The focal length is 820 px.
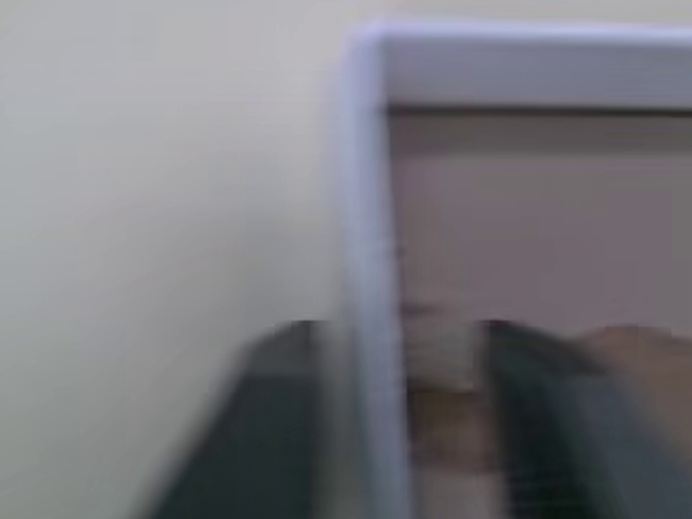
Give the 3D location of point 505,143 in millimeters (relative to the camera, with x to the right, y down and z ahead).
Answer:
(22, -16, 112)

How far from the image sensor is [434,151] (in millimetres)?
109

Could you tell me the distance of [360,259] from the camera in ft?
0.34

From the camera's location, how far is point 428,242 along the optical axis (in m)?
0.11

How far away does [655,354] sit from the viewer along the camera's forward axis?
113 mm

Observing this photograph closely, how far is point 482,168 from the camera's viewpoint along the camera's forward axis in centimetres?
11.1

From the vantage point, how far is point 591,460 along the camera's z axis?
0.07 meters

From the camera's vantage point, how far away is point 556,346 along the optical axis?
8.7 cm

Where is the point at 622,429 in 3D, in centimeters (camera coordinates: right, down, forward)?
(2.4, 1.5, 7.2)

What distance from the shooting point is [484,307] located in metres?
0.11

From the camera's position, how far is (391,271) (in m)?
0.10

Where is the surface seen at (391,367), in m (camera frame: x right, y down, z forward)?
(0.006, 0.013, 0.099)
